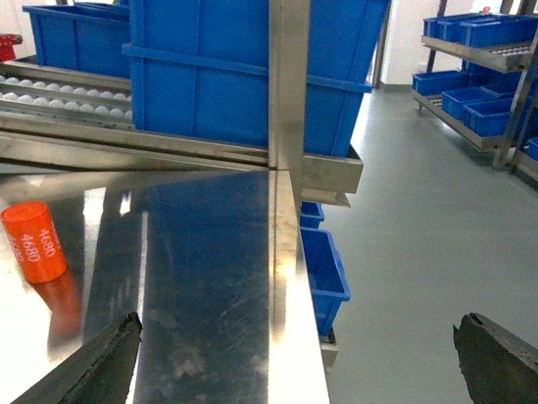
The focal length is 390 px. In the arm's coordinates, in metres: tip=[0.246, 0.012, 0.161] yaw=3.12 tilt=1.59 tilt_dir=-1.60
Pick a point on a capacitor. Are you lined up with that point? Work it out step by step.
Capacitor: pixel (33, 241)
Where the gripper would land, going straight down: below the image
Offset right in the image ≈ -0.259 m
Offset up in the image ≈ 0.285 m
Image right, in the arm's axes = (cos(yaw), sin(yaw)) = (cos(3.12), sin(3.12)) = (-1.000, 0.022)
Image up, in the arm's axes = (-sin(yaw), cos(yaw)) = (-0.022, -1.000)
Move = offset right × image right + offset up × image up = -0.259 × (-1.000, 0.022) + 0.285 × (-0.022, -1.000) = (0.253, -0.291) m
Target = tip + move = (0.246, 0.012) + (0.253, -0.291) = (0.499, -0.279) m
Distance to move = √(0.253² + (-0.291)²) = 0.386 m
Lined up (within 0.02 m)? 0.386 ≥ 0.02, so no
